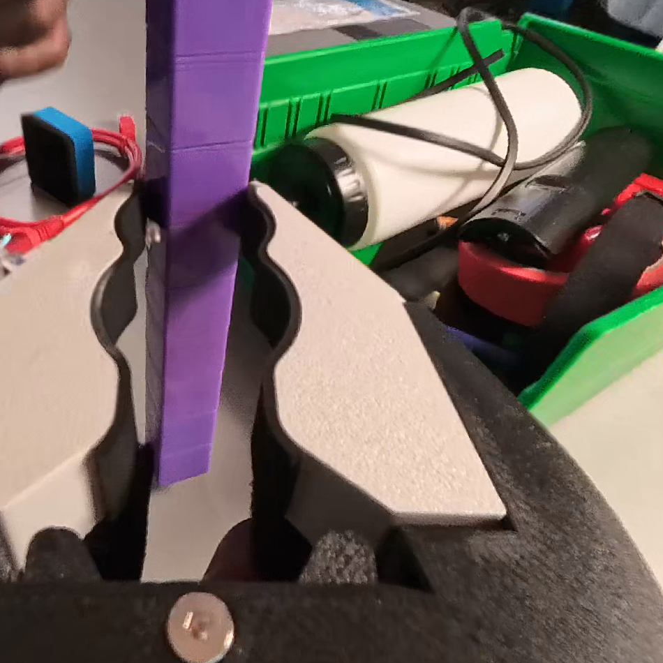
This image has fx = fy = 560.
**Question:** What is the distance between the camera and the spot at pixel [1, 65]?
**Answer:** About 7.0 in.

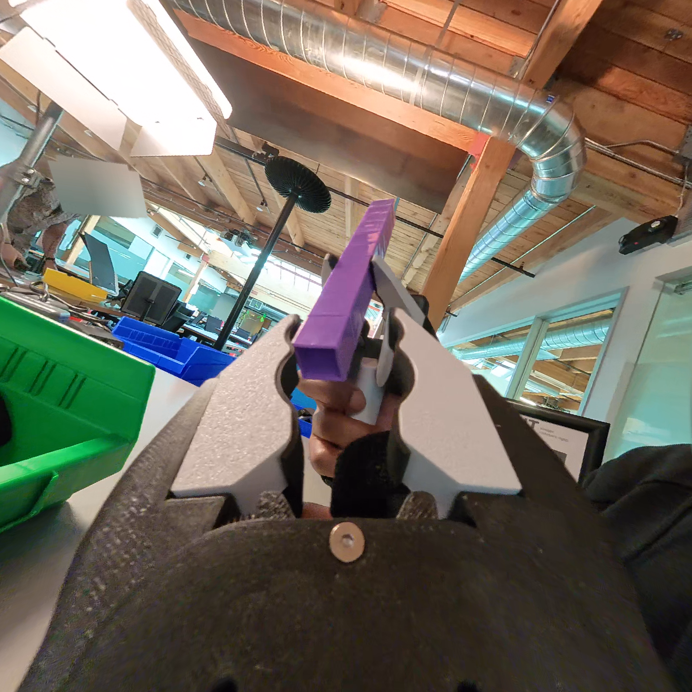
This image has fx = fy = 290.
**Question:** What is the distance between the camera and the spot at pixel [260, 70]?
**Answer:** About 86.8 in.

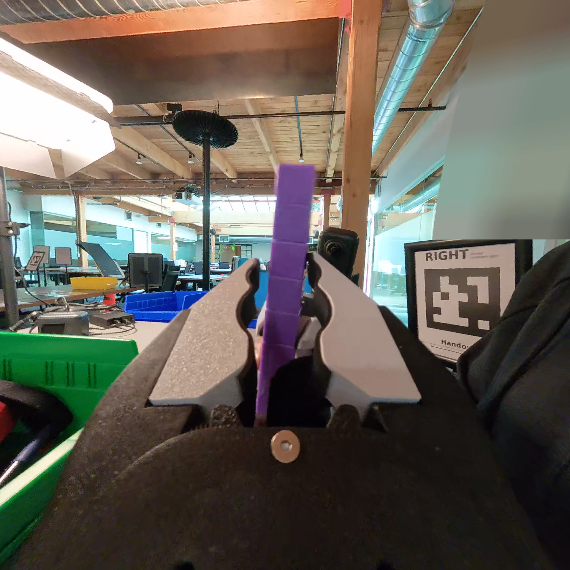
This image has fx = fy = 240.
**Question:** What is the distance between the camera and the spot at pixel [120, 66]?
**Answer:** About 80.4 in.

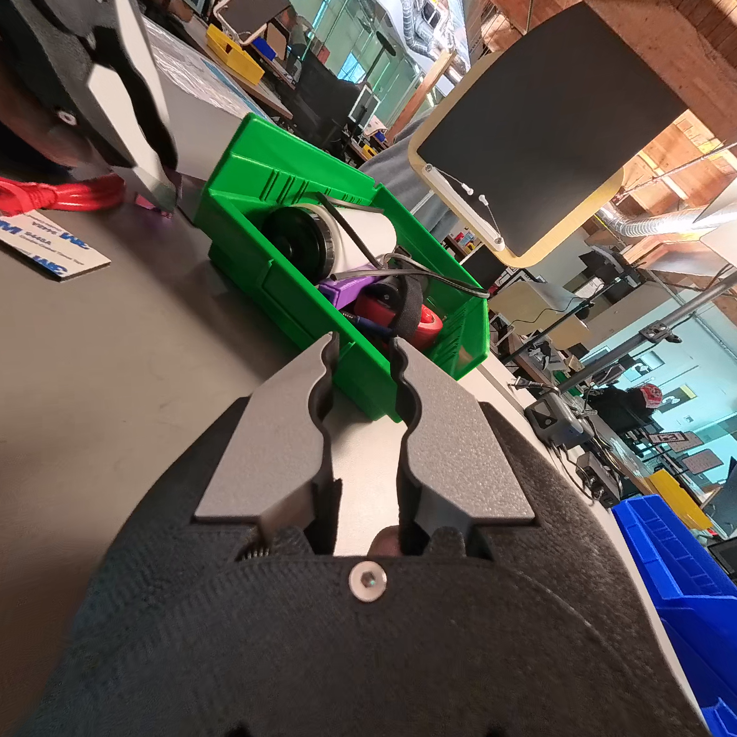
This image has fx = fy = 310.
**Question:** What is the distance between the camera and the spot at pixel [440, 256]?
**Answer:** About 17.1 in.

